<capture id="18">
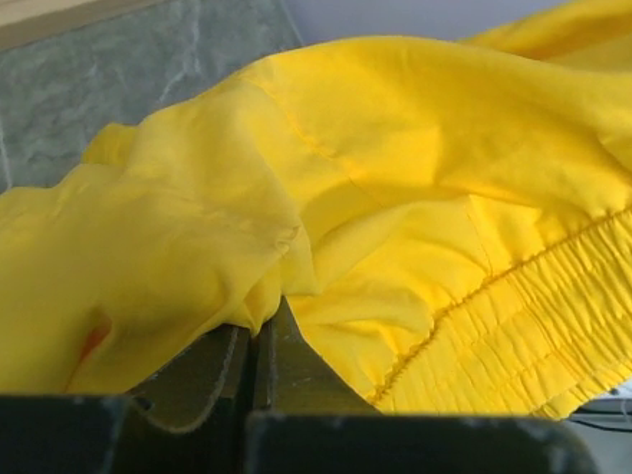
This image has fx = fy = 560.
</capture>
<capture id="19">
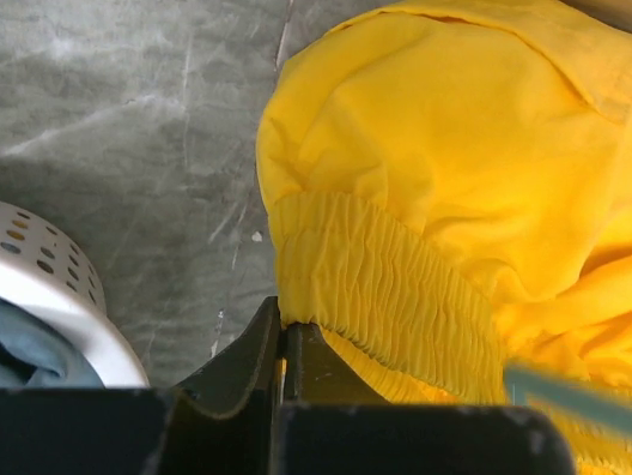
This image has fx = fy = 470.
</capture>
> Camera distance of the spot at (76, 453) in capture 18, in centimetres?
Around 3.1 centimeters
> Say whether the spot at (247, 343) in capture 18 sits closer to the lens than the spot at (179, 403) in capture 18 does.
Nope
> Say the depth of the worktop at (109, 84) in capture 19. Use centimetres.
Around 18.6 centimeters
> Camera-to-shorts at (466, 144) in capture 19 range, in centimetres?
Around 18.1 centimeters
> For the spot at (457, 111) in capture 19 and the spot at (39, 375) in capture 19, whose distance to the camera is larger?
The spot at (457, 111) in capture 19
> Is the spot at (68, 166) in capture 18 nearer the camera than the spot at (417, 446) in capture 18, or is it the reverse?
The spot at (417, 446) in capture 18
